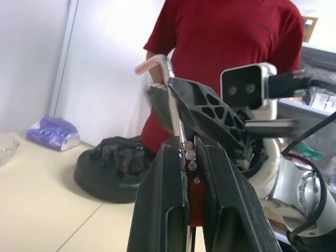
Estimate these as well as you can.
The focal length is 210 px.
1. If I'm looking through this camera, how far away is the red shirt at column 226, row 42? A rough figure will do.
Depth: 23 in.
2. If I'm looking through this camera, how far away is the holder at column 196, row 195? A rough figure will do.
Depth: 3 in.
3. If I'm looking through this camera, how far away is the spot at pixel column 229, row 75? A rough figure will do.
Depth: 7 in.
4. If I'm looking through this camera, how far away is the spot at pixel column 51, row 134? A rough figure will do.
Depth: 24 in.
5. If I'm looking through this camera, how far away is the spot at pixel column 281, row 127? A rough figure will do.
Depth: 5 in.
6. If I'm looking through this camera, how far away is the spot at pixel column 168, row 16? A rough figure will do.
Depth: 26 in.
